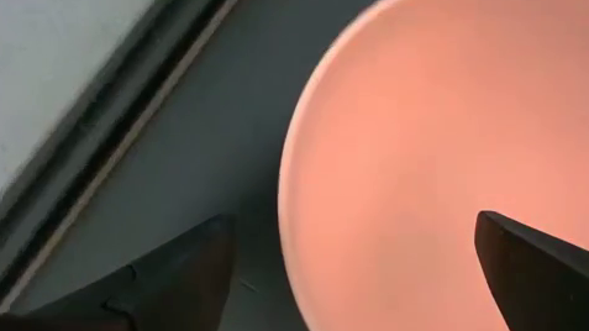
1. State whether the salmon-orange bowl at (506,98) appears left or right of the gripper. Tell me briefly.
The salmon-orange bowl at (506,98)? right.
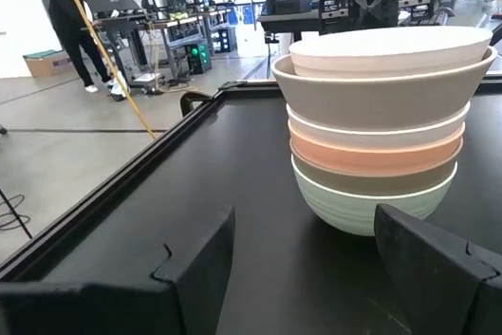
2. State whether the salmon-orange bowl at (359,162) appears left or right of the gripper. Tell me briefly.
The salmon-orange bowl at (359,162)? right.
